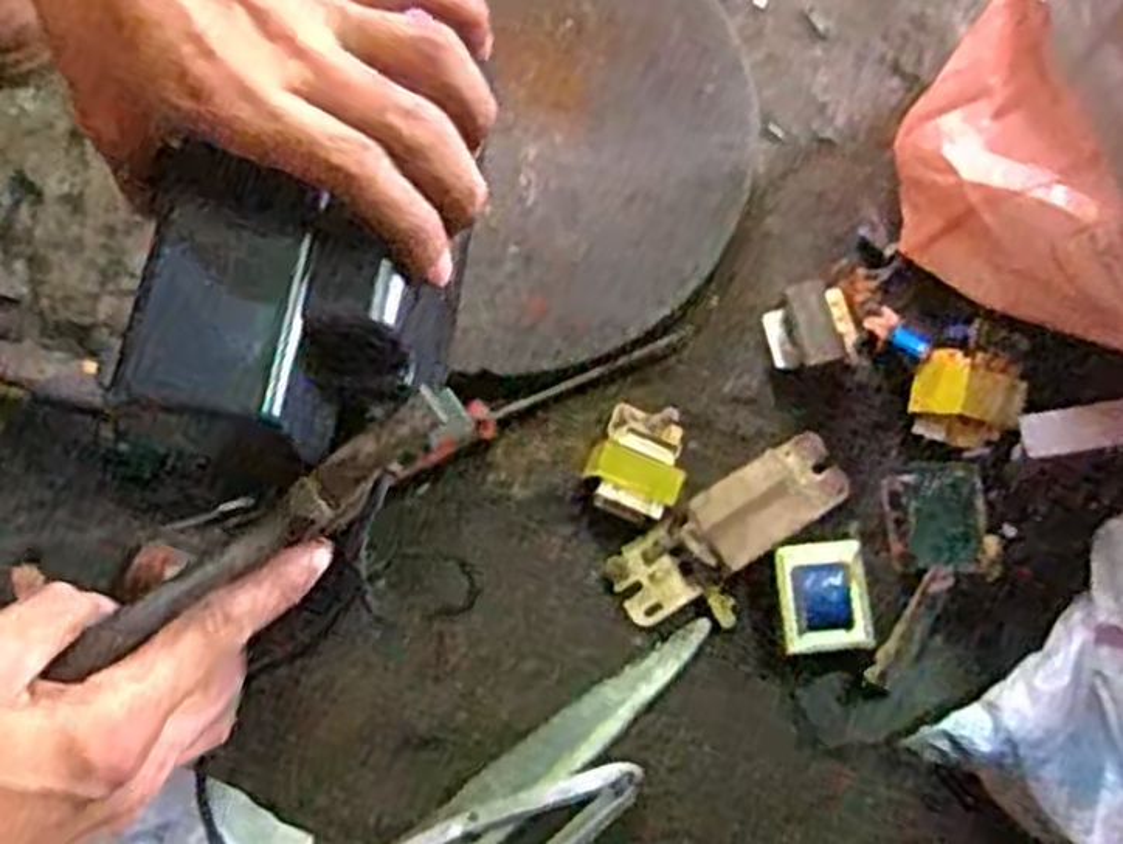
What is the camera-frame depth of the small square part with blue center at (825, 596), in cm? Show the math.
Edge pixels: (817, 541), (830, 652)
Actual size across the line of sight ≈ 5.2 cm
Apparent size = √((830 − 817)² + (652 − 541)²) = 112 px
Focal length ≈ 1170 px
Distance = focal length × actual size / apparent size = 1170 × 5.2 / 112 = 54.3 cm
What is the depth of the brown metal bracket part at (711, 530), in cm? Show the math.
Edge pixels: (621, 605), (828, 457)
Actual size across the line of sight ≈ 12.3 cm
Apparent size = √((828 − 621)² + (605 − 457)²) = 254 px
Distance = focal length × actual size / apparent size = 1170 × 12.3 / 254 = 56.7 cm
